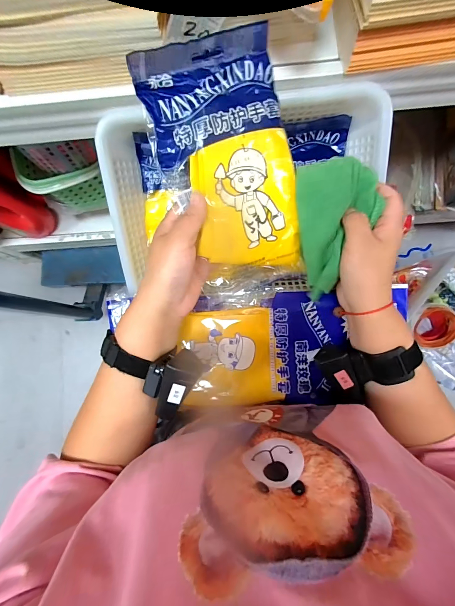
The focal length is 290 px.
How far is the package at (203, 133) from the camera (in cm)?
29.0
